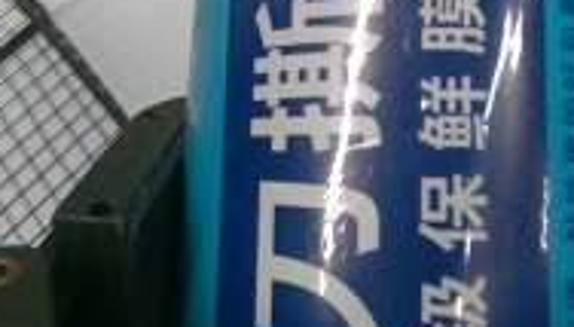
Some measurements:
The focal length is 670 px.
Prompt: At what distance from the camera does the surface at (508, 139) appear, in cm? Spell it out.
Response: six centimetres

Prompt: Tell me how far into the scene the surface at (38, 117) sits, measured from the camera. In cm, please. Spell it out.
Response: thirty-seven centimetres

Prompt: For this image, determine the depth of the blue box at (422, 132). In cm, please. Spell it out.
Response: six centimetres

